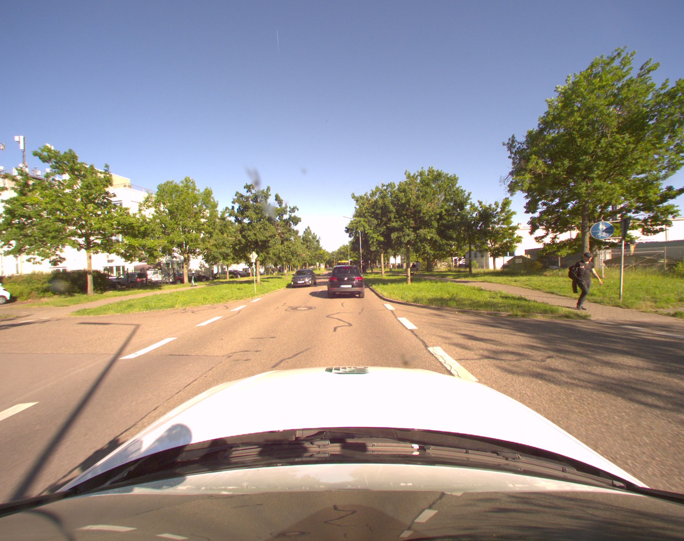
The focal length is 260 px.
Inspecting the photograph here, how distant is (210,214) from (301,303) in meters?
22.4

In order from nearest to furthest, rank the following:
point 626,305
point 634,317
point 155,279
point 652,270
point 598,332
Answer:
point 598,332, point 634,317, point 626,305, point 652,270, point 155,279

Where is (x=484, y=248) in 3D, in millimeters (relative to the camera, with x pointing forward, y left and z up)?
(30312, -16469, 2542)

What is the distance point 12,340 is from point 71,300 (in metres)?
12.6

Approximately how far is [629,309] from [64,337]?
53.6 ft

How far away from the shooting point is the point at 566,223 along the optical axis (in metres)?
16.4

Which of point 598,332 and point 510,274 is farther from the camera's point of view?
point 510,274

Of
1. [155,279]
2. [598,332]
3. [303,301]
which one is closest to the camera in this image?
[598,332]

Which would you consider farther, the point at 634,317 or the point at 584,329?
the point at 634,317

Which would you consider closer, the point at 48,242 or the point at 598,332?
the point at 598,332

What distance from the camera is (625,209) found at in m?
17.6

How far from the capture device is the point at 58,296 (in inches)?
774

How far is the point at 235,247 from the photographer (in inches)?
1028

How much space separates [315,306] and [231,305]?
4849mm

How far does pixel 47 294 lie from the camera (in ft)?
62.8

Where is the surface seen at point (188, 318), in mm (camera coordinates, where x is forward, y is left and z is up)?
(9185, 5330, -1650)

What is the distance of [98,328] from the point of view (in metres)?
8.32

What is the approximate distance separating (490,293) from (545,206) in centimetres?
1415

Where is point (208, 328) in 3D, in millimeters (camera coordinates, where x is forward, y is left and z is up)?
(7364, 3722, -1595)

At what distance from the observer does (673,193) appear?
1541cm

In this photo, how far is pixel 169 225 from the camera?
27.6 meters

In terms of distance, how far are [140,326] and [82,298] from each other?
1458 cm

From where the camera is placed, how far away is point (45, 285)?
23398 millimetres
